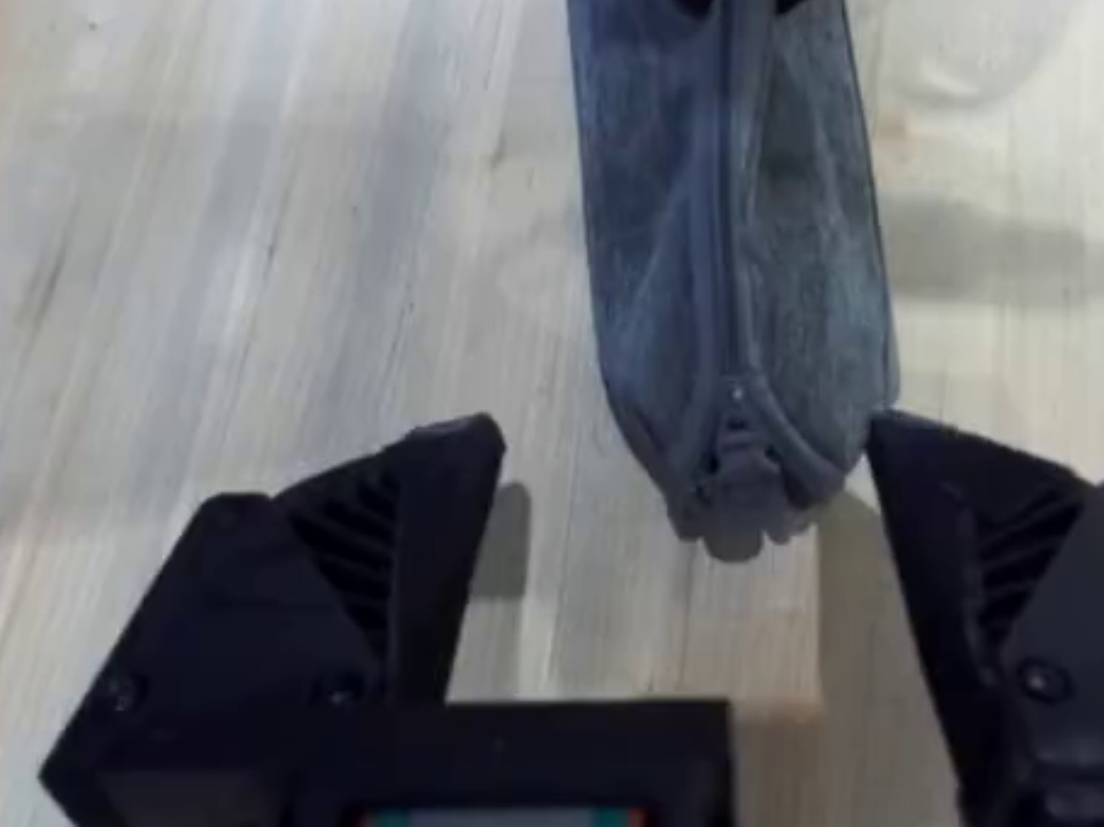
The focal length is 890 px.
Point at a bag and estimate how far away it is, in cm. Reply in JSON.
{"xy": [733, 243], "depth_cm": 19.8}
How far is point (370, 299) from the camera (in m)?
0.272
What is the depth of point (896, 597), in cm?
26.1
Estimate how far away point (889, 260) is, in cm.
28.4
